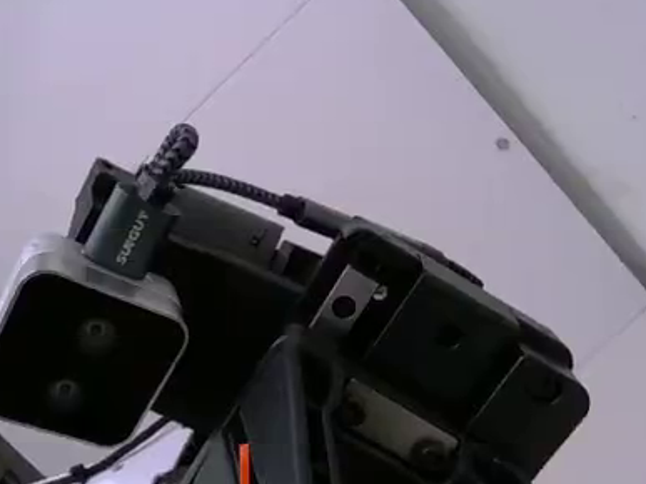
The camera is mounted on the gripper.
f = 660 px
Question: How far away from the viewer does the spot at pixel (498, 25) sit? Measure in inches.
Answer: 31.6 inches.

Question: Find the distance between the spot at pixel (167, 45) and the spot at pixel (59, 157). Measure in inches.
Answer: 7.7 inches.

Question: Need the closer of the spot at pixel (643, 479) and the spot at pixel (59, 157) to the camera.
Answer: The spot at pixel (643, 479).

Question: What is the distance between the camera and the spot at pixel (131, 398)? Measure in inches.
Answer: 6.1 inches.

Question: Is the spot at pixel (489, 14) farther from the camera than the spot at pixel (369, 438), or is it the other way around?
Answer: The spot at pixel (489, 14).

Question: In this picture, how far from the camera is the spot at pixel (167, 45)? Measure in inches.
Answer: 32.3 inches.

Question: dist the spot at pixel (498, 25) to the spot at pixel (489, 14)? Measure in inches.
Answer: 0.7 inches.

